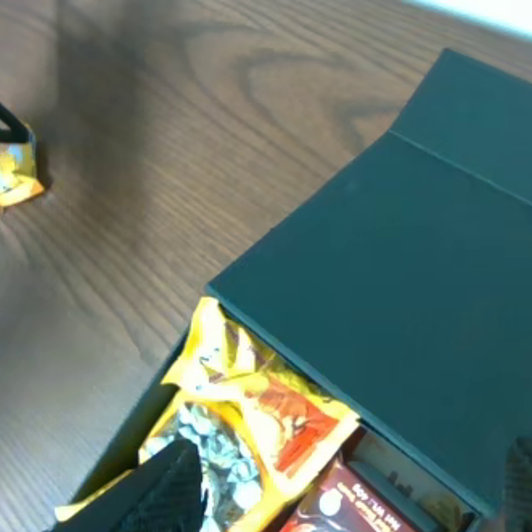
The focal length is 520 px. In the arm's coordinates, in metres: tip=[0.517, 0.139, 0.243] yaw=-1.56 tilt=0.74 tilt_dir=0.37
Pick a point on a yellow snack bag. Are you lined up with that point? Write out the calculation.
Yellow snack bag: pixel (245, 396)
Where the gripper would land if lowered vertically: (455, 445)
Gap right in the picture ≈ -0.116 m
Gap up in the picture ≈ 0.024 m
Picture right, in the arm's axes = (cos(yaw), sin(yaw)) = (cos(-1.56), sin(-1.56)) = (0.011, -1.000)
Picture up, in the arm's axes = (-sin(yaw), cos(yaw)) = (1.000, 0.011)
Move = gap right · picture right + gap up · picture up = -0.116 · (0.011, -1.000) + 0.024 · (1.000, 0.011) = (0.023, 0.116) m
Target = tip + move = (0.517, 0.139) + (0.023, 0.116) = (0.540, 0.255) m
Distance to move = √(0.023² + 0.116²) = 0.118 m
Lined up (within 0.02 m)? 0.118 ≥ 0.02, so no
